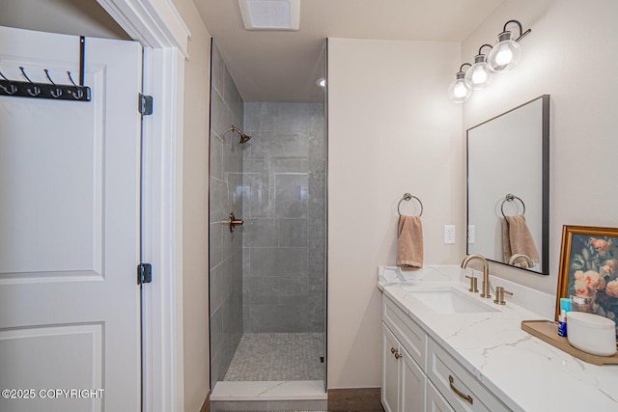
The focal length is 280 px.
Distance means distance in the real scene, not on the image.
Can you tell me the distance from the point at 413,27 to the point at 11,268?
2440 millimetres

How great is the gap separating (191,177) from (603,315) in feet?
6.24

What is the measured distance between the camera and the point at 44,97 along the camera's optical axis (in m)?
1.18

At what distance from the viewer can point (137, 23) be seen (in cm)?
112

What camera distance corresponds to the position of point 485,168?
170 cm

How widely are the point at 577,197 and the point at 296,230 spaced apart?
7.70ft

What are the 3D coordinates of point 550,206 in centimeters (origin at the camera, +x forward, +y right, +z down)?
(128, 109, 0)

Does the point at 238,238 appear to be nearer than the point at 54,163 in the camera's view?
No

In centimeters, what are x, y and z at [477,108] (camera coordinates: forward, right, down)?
(180, 107, -62)

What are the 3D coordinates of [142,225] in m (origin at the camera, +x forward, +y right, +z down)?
(1.30, -0.77, 0.09)

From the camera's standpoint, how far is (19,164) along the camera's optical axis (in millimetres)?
1168

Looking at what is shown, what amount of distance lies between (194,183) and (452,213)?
1703 millimetres

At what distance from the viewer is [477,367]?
2.90ft

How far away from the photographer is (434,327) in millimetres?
1188

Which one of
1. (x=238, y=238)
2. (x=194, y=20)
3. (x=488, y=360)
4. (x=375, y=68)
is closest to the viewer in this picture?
(x=488, y=360)

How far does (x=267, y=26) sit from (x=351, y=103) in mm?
702

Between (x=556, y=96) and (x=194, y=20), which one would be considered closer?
(x=556, y=96)

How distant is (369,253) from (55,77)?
6.13 feet

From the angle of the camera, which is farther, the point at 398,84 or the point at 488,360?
the point at 398,84

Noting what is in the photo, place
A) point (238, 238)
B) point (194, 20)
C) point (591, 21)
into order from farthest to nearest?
1. point (238, 238)
2. point (194, 20)
3. point (591, 21)

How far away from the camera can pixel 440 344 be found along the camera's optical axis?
1114 millimetres

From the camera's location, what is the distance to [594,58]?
1.09 metres

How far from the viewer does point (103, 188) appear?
1238mm
